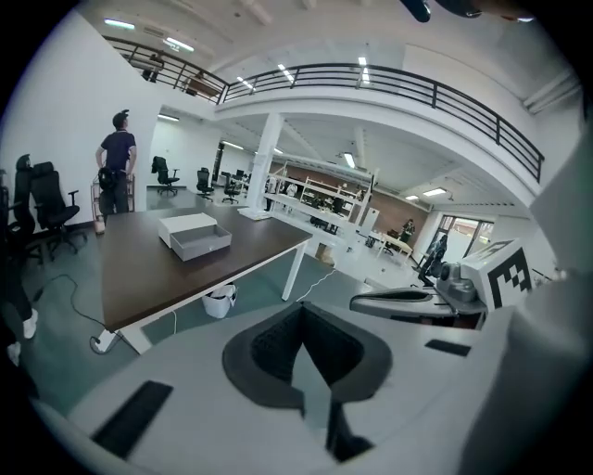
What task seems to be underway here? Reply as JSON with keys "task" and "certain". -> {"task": "possibly handling the open box and its lid on the table", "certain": false}
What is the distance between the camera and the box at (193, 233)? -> 55 centimeters
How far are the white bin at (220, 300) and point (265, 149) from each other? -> 273 centimeters
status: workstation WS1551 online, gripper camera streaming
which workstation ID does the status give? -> WS1551
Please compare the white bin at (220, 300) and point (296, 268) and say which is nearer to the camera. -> the white bin at (220, 300)
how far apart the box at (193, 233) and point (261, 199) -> 264 centimeters
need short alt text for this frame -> Fisheye wrist view of a box on a brown table
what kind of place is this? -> It's a large indoor office or workshop space with a railed upper level.
